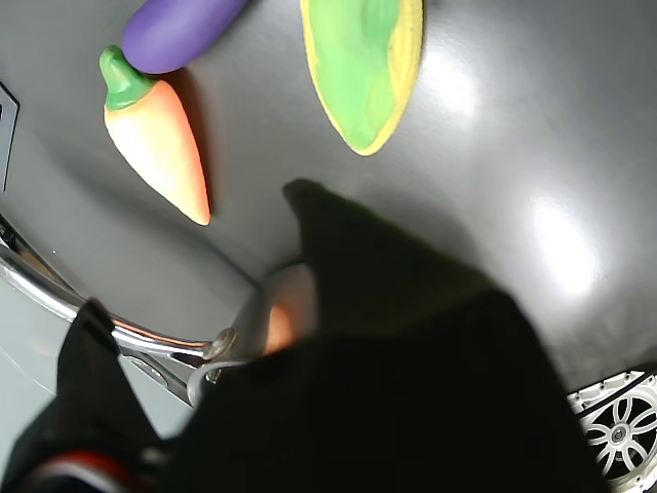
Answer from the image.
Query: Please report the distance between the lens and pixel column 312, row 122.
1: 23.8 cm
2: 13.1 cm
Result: 1
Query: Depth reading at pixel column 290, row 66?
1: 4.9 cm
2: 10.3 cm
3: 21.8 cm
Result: 3
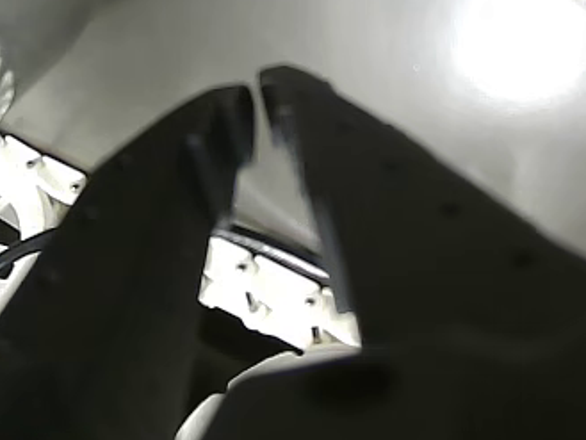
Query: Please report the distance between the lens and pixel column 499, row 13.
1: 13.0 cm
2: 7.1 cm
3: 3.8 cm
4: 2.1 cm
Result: 1
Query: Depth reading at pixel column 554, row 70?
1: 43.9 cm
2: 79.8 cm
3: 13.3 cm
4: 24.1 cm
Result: 3
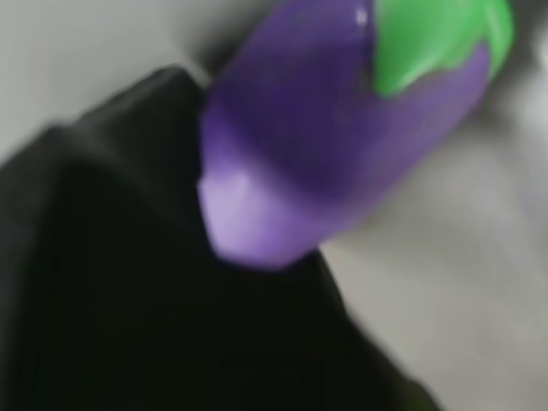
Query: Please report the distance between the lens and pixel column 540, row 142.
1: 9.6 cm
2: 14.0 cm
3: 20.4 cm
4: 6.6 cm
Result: 1
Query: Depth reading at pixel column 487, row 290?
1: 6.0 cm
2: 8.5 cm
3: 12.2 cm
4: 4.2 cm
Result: 3
